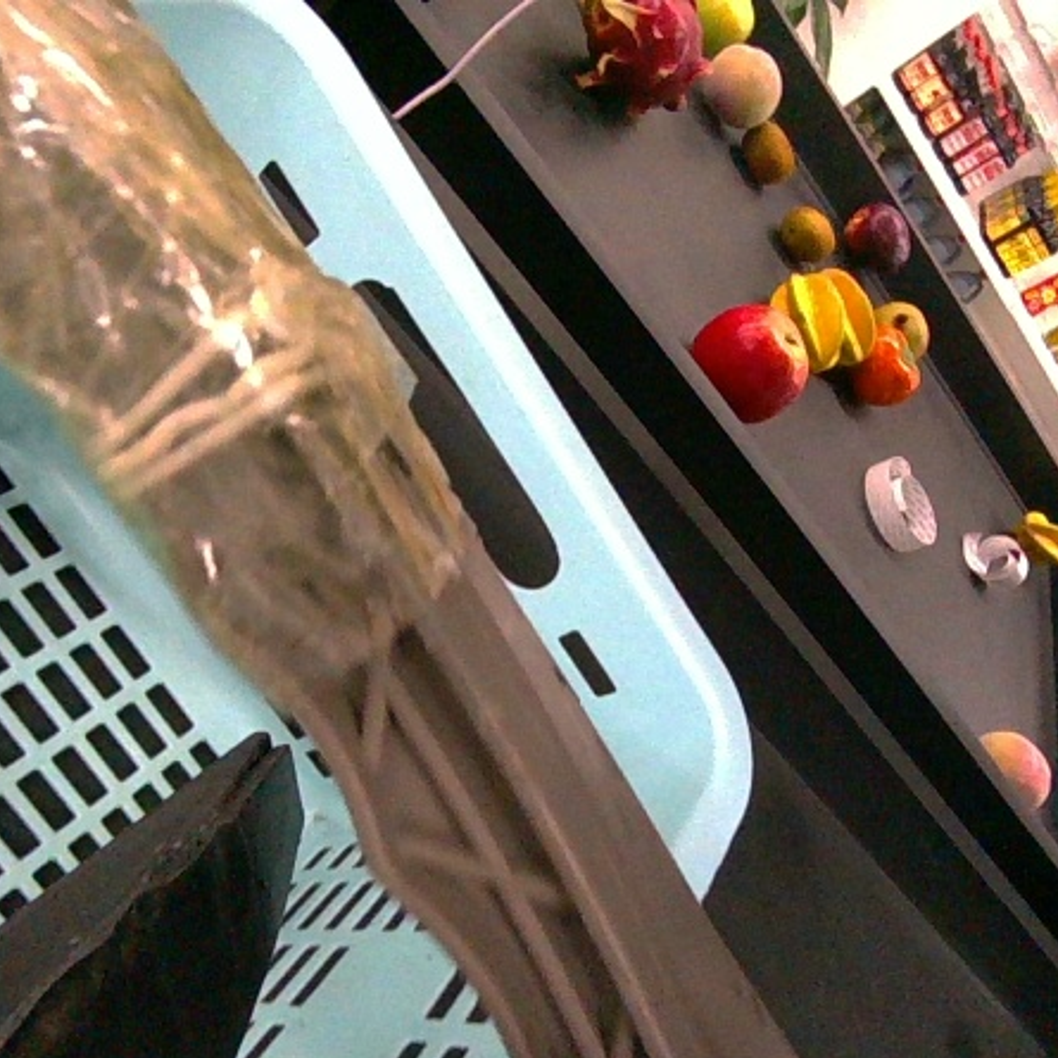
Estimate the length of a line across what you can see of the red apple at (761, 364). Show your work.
Real span ≈ 9.4 cm
Edge pixels: (723, 311), (790, 404)
Span in the image = √((790 − 723)² + (404 − 311)²) = 115 px
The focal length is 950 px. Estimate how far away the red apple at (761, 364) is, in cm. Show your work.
Distance = focal length × real span ÷ span in the image = 950 × 9.4 ÷ 115 = 77.7 cm
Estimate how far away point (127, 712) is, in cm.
34.8
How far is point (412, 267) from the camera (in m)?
0.27
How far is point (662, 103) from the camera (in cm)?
86.5
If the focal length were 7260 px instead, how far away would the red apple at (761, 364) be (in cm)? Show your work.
Distance = focal length × real span ÷ span in the image = 7260 × 9.4 ÷ 115 = 593.4 cm
